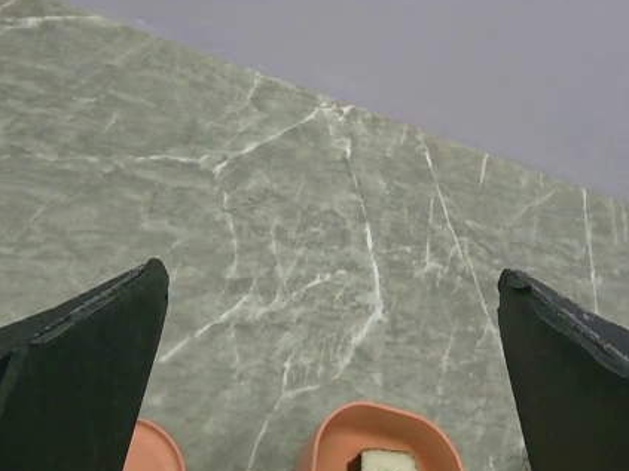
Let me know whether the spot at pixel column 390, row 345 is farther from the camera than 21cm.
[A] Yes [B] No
A
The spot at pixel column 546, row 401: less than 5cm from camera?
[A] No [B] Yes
A
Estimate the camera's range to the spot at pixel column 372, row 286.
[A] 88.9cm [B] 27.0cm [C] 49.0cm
C
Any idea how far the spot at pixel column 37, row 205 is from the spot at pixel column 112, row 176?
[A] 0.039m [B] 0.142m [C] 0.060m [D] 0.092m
C
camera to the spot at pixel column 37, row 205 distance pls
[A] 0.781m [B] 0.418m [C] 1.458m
B
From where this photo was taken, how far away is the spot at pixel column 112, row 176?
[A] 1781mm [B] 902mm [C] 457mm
C
